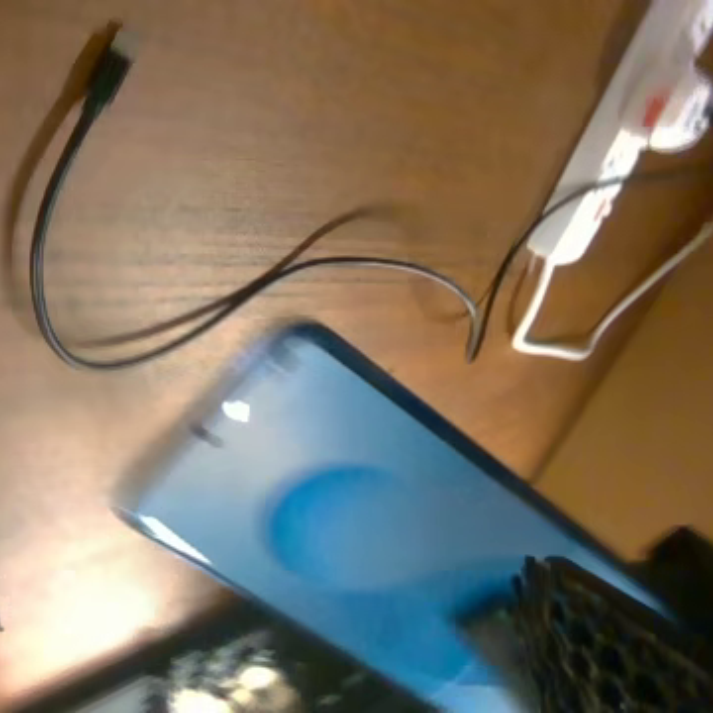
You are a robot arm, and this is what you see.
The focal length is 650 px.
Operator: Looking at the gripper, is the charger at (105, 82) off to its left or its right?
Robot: Left, that's it.
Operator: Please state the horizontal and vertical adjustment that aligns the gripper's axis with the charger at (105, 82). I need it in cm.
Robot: Move 5.7 cm to the left and 6.0 cm up.
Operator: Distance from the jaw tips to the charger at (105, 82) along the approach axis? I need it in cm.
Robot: About 18.0 cm, forward only.
